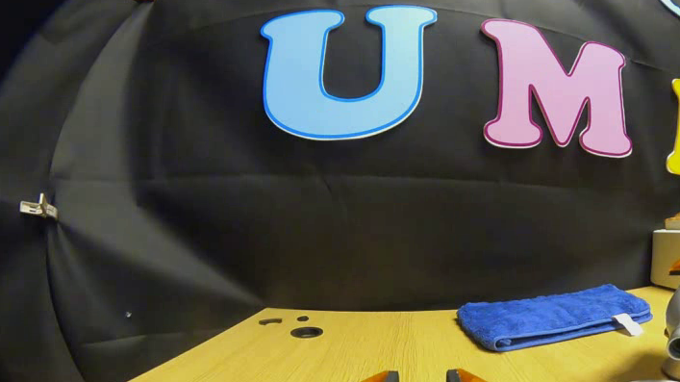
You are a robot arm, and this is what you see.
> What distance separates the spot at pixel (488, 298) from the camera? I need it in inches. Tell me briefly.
In camera coordinates, the spot at pixel (488, 298) has a depth of 21.2 in.
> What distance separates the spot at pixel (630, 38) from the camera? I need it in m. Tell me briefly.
Looking through the camera, the spot at pixel (630, 38) is about 0.403 m away.
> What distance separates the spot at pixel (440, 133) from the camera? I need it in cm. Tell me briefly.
The spot at pixel (440, 133) has a depth from the camera of 51.3 cm.
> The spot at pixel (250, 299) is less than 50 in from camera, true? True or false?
True.
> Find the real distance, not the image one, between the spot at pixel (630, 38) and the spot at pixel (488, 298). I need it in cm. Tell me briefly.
Straight-line distance, the spot at pixel (630, 38) to the spot at pixel (488, 298): 81.6 cm.
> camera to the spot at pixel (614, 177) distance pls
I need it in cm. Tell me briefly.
Looking through the camera, the spot at pixel (614, 177) is about 46.1 cm away.
